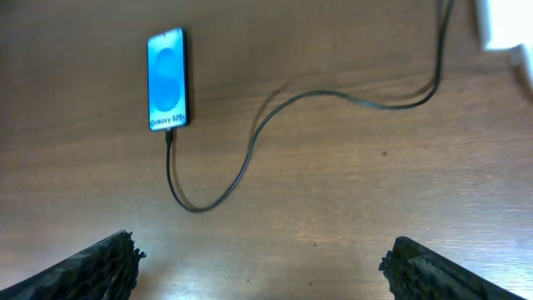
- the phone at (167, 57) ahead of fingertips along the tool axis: 38.8 cm
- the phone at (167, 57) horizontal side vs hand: left
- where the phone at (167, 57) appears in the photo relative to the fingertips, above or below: above
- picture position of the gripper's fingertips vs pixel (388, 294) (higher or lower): higher
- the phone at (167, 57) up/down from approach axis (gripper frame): 2.4 cm up
